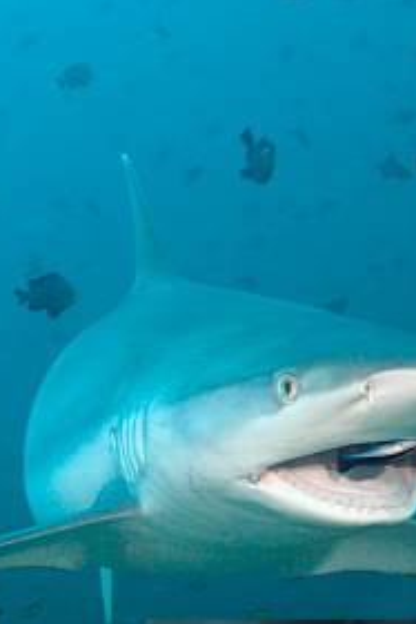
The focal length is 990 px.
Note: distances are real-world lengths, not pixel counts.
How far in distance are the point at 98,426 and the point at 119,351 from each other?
67 centimetres

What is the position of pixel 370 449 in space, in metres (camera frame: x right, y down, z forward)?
(0.59, 0.49, 3.54)

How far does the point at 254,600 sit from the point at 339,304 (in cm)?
4719

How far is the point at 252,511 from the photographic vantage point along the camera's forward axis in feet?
13.1

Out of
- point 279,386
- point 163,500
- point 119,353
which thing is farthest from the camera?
point 119,353

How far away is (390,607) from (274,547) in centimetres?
4569

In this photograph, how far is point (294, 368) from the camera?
3.46 meters

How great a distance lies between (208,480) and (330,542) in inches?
37.8

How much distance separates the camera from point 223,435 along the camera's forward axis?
12.4ft

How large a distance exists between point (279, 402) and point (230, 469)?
471 millimetres

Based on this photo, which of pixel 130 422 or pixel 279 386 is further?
pixel 130 422

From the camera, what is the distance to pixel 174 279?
716 centimetres

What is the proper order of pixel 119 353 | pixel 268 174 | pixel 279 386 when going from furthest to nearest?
pixel 268 174
pixel 119 353
pixel 279 386

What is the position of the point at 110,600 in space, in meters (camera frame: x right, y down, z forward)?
(-0.76, 2.21, 7.42)

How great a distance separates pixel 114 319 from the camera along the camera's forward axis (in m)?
6.89

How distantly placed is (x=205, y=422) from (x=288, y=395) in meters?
0.59

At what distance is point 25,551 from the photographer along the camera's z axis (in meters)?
4.75

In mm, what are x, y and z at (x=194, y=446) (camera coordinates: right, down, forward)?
(-55, 550, 4020)

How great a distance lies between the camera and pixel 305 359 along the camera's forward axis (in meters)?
3.46

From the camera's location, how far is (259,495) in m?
3.75

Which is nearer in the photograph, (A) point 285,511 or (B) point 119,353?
(A) point 285,511

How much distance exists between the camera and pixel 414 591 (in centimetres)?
4833

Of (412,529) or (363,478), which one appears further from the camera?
(412,529)
